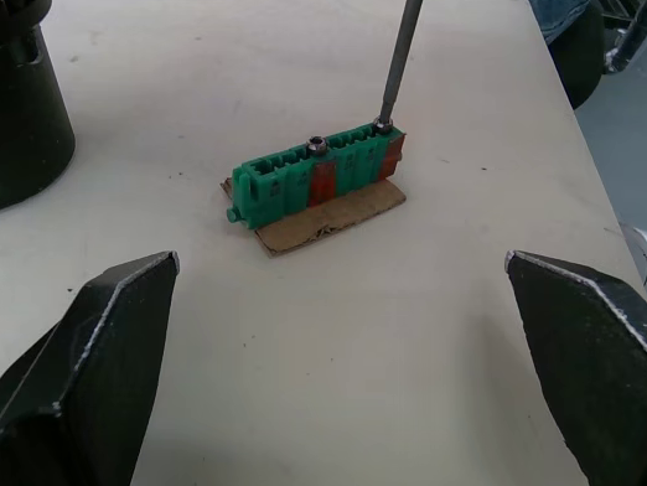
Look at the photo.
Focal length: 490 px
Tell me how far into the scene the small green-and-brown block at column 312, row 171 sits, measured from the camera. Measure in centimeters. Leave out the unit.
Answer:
11.8
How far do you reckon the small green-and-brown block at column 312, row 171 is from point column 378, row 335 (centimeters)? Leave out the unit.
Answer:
4.2
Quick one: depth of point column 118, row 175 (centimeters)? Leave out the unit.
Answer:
12.9
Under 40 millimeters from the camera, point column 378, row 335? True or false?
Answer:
false
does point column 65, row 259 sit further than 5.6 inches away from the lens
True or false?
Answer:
false
